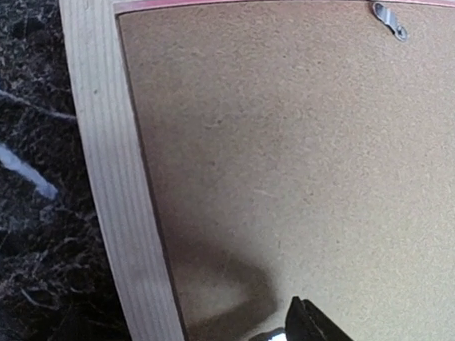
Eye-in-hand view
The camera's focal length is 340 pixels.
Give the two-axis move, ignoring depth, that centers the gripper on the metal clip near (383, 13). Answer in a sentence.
Aiming the tool tip at the metal clip near (383, 13) without moving forward requires 0.082 metres to the right and 0.087 metres up.
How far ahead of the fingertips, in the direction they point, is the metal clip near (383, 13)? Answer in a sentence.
In the gripper's forward direction, the gap from the tips to the metal clip near (383, 13) measures 0.067 metres.
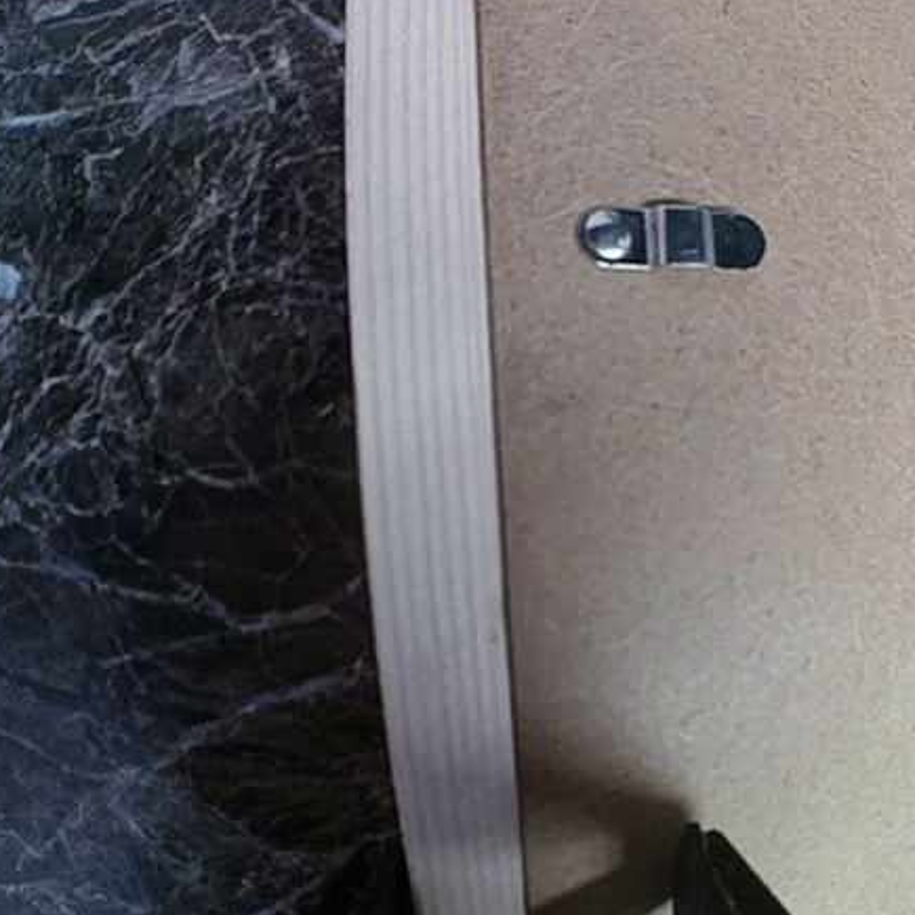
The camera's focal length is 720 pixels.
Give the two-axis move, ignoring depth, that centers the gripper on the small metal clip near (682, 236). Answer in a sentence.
Aiming the tool tip at the small metal clip near (682, 236) without moving forward requires 0.018 metres to the right and 0.081 metres up.
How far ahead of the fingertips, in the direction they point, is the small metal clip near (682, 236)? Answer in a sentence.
In the gripper's forward direction, the gap from the tips to the small metal clip near (682, 236) measures 0.031 metres.
